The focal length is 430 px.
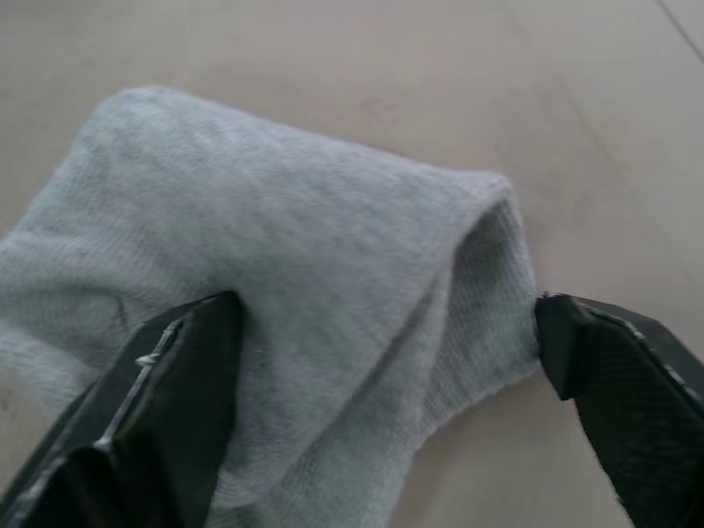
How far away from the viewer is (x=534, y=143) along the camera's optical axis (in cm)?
11.7

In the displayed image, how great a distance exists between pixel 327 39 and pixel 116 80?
0.213 feet

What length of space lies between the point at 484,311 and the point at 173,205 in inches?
2.89

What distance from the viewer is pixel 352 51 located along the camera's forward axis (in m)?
0.127

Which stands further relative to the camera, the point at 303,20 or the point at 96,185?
the point at 303,20

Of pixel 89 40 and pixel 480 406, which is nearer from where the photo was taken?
pixel 480 406

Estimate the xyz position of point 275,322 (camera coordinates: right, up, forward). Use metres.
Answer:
(-0.016, -0.013, 0.088)

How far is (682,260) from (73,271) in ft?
0.476

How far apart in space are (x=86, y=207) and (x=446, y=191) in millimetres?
81

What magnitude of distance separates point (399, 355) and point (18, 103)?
0.453ft

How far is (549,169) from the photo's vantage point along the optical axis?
0.115 meters

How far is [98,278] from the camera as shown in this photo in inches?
3.62

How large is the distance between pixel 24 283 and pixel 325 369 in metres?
0.067

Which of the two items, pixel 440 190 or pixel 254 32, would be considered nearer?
pixel 440 190

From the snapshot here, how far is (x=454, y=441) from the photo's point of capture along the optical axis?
0.309 ft

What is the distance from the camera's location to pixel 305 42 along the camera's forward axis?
129 mm

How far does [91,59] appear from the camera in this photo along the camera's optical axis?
13.4 cm

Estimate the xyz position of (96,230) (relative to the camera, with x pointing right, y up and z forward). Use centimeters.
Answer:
(-5.7, 0.7, 9.6)

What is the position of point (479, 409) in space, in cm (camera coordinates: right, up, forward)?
(2.9, -3.3, 9.6)

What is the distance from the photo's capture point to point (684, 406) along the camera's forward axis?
0.193 feet

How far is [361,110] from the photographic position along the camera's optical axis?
0.391ft
